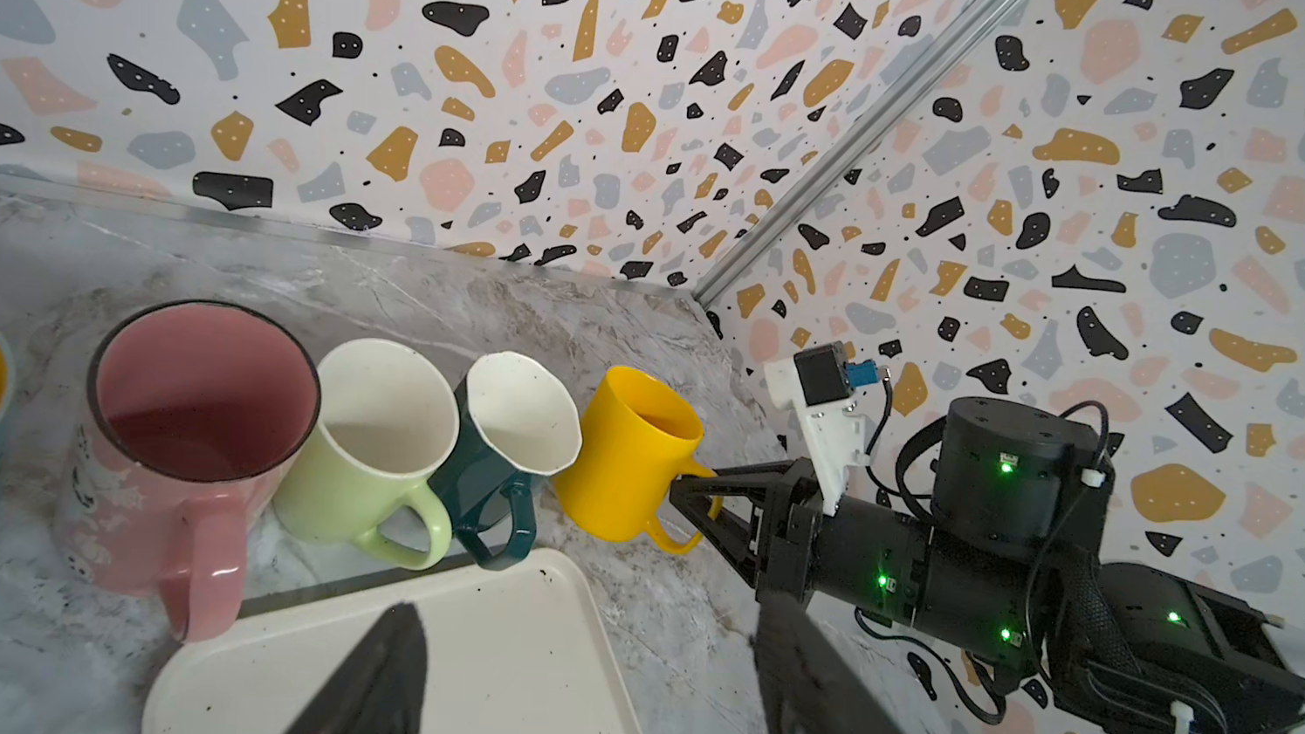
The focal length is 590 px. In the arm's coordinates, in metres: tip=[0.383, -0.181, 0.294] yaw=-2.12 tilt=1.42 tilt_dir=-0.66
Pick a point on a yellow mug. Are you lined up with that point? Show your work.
Yellow mug: at (642, 429)
Spot straight below the gripper: below the image
Error right in the image ≈ 0.147 m
Error up in the image ≈ 0.218 m
Image right, in the arm's axes = (cos(yaw), sin(yaw)) = (cos(-2.12), sin(-2.12)) = (-0.522, -0.853)
Image up, in the arm's axes = (-sin(yaw), cos(yaw)) = (0.853, -0.522)
Move = error right × image right + error up × image up = 0.147 × (-0.522, -0.853) + 0.218 × (0.853, -0.522) = (0.109, -0.239) m
Goal = tip + move = (0.383, -0.181) + (0.109, -0.239) = (0.492, -0.420) m
Distance to move = √(0.109² + (-0.239)²) = 0.263 m
Lined up (within 0.02 m)? 0.263 ≥ 0.02, so no
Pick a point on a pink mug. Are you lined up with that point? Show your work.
Pink mug: at (200, 411)
Spot straight below the gripper: below the image
Error right in the image ≈ -0.089 m
Error up in the image ≈ 0.169 m
Image right, in the arm's axes = (cos(yaw), sin(yaw)) = (cos(-2.12), sin(-2.12)) = (-0.522, -0.853)
Image up, in the arm's axes = (-sin(yaw), cos(yaw)) = (0.853, -0.522)
Move = error right × image right + error up × image up = -0.089 × (-0.522, -0.853) + 0.169 × (0.853, -0.522) = (0.191, -0.012) m
Goal = tip + move = (0.383, -0.181) + (0.191, -0.012) = (0.574, -0.193) m
Distance to move = √(0.191² + (-0.012)²) = 0.191 m
Lined up (within 0.02 m)? 0.191 ≥ 0.02, so no
